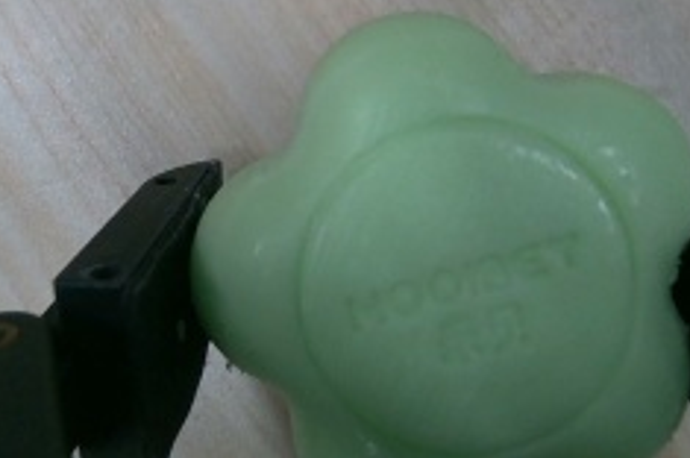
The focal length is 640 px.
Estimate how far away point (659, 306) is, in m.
0.075
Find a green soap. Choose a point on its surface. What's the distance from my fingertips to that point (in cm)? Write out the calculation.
Where the fingertips would meet: pixel (413, 192), depth ≈ 11.2 cm
Green soap: pixel (436, 256), depth ≈ 6.8 cm
Forward = object depth - fingertip depth = 6.8 - 11.2 = -4.4 cm
Right of the fingertips ≈ -0.1 cm
Down from the fingertips ≈ 0.4 cm
Distance = sqrt(forward^2 + right^2 + down^2) = sqrt((-4.4)^2 + (-0.1)^2 + 0.4^2) = 4.4 cm
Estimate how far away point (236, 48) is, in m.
0.106
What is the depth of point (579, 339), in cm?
7.0
